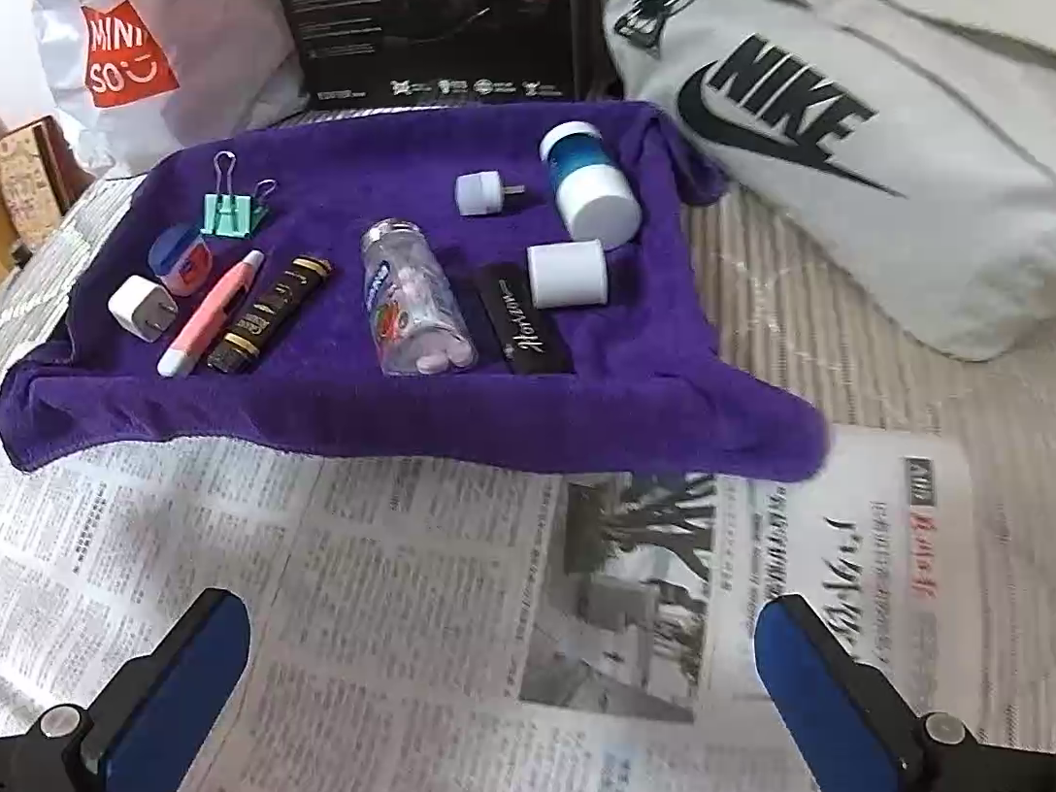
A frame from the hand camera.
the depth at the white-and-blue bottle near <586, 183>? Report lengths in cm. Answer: about 26 centimetres
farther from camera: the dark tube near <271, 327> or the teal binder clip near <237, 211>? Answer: the teal binder clip
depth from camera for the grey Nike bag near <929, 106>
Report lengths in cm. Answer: about 18 centimetres
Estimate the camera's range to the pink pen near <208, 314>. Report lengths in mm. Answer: about 278 millimetres
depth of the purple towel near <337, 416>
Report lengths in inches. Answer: about 9 inches
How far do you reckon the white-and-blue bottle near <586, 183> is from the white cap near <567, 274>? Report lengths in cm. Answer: about 5 centimetres
